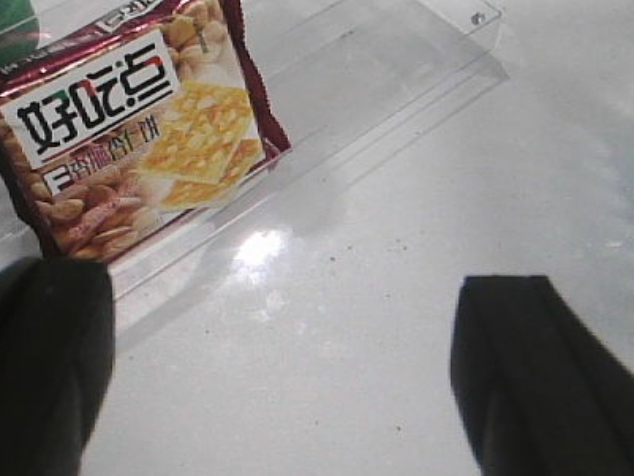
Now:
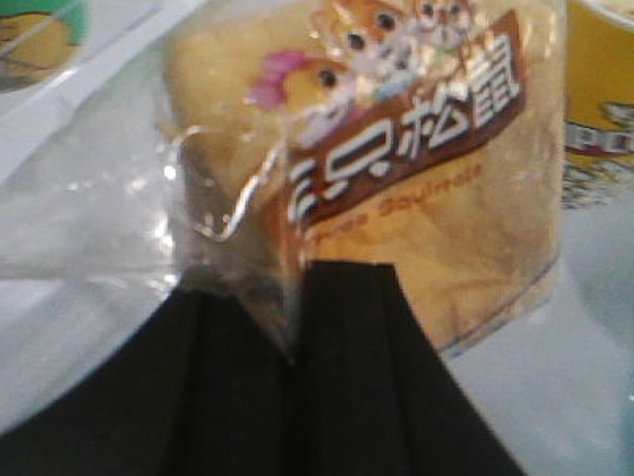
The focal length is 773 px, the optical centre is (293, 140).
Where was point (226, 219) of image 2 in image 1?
out of view
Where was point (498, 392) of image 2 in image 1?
[566, 63]
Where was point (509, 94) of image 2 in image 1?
out of view
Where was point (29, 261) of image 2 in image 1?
out of view
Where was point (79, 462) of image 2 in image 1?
on the gripper
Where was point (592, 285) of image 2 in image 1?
out of view
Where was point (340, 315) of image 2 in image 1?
on the gripper
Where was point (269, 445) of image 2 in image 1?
on the gripper
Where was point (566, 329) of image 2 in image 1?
[630, 32]
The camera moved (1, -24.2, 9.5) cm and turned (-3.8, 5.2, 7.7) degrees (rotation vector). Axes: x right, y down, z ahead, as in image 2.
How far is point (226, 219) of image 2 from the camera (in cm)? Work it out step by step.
In image 1: out of view, so can't triangulate
Depth ≈ 10.8 cm
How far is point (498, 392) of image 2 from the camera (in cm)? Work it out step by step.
In image 1: (566, 63)
Lens distortion: small
With the camera's turn undone = (566, 63) rotated by (3.8, -5.2, -7.7) degrees = (476, -17)
Parallax in y = -17 - 392 = -409 px
Pixels from centre = -17 - 140 = -157 px
Depth = (focal length * move down - pixels from centre * move ahead) / parallax = (773 * (-24.2) - (-157) * 9.5) / (-409) = (-18706.6 - (-1491.5)) / (-409) = -17215.1 / (-409) = 42.1 cm
